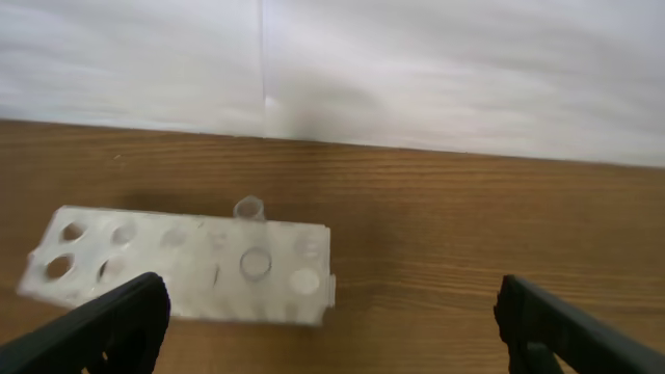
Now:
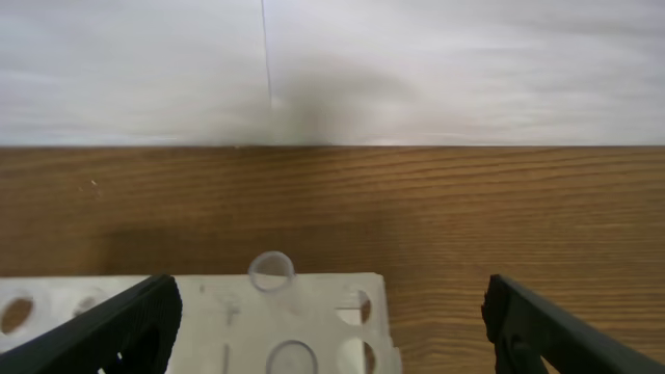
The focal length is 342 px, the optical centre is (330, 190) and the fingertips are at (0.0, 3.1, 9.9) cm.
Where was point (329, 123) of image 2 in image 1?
[312, 123]
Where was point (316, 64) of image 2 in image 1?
[301, 77]
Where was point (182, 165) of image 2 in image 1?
[190, 147]
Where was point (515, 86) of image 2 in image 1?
[465, 105]
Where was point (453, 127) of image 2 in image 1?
[413, 133]
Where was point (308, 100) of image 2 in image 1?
[294, 103]
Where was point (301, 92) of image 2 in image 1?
[289, 97]
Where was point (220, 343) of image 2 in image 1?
[212, 262]
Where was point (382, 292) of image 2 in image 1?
[328, 240]
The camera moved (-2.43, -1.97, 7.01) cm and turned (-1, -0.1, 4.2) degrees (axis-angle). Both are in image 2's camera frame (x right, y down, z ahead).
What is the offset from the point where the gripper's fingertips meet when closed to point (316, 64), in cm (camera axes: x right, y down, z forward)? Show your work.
Same point in image 1: (301, 77)
Lens distortion: small
Without the rotation = (301, 77) rotated by (1, 0.1, -4.2) degrees = (293, 73)
Shift in x = 293 - 316 = -23 px
Pixels from centre = 293 - 330 = -37 px
Depth = (focal length · move right - pixels from centre · move ahead) / shift = (342 · (-2.43) - (-37) · 7.01) / (-23) = (-831.06 - (-259.37)) / (-23) = -571.69 / (-23) = 24.9 cm
Right of the camera = (x - centre x) · depth / focal length = (316 - 330) · 24.9 / 342 = -1.0 cm
Down from the camera = (y - centre y) · depth / focal length = (64 - 190) · 24.9 / 342 = -9.2 cm
Offset = (right, down, depth) - fingertips = (-1.0, -9.2, 24.9) - (0.0, 3.1, 9.9) = (-1.0, -12.3, 15.0) cm
Between the fingers? no
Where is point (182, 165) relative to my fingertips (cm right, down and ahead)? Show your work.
Same point in image 1: (190, 147)
Lens distortion: small
Without the rotation = (190, 147) rotated by (1, 0.1, -4.2) degrees = (187, 151)
Shift in y = 151 - 165 = -14 px
Pixels from centre = 151 - 190 = -39 px
Depth = (focal length · move down - pixels from centre · move ahead) / shift = (342 · (-1.97) - (-39) · 7.01) / (-14) = (-673.74 - (-273.39)) / (-14) = -400.35 / (-14) = 28.6 cm
Right of the camera = (x - centre x) · depth / focal length = (182 - 330) · 28.6 / 342 = -12.4 cm
Down from the camera = (y - centre y) · depth / focal length = (165 - 190) · 28.6 / 342 = -2.1 cm
Offset = (right, down, depth) - fingertips = (-12.4, -2.1, 28.6) - (0.0, 3.1, 9.9) = (-12.4, -5.2, 18.7) cm
Between the fingers? no
